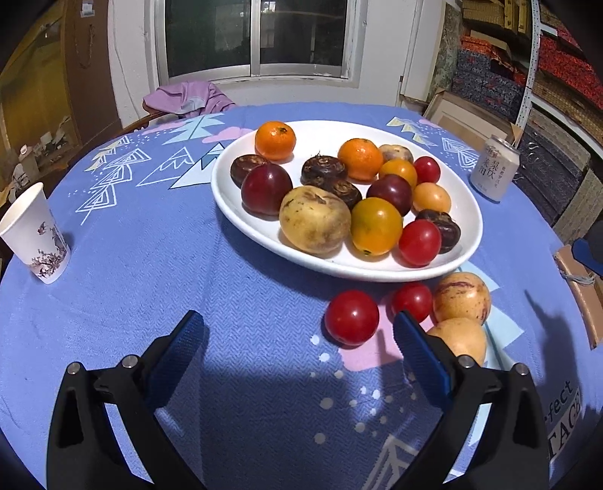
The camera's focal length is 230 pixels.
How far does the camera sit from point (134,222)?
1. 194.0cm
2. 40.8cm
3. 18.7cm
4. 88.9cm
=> 3
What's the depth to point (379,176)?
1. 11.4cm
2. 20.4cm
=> 2
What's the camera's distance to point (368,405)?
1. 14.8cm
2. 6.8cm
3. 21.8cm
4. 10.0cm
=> 4
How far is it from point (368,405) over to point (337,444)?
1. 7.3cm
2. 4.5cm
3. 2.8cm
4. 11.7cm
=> 3
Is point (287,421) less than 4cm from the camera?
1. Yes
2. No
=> 2
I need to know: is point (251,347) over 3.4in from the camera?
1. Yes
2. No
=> 1
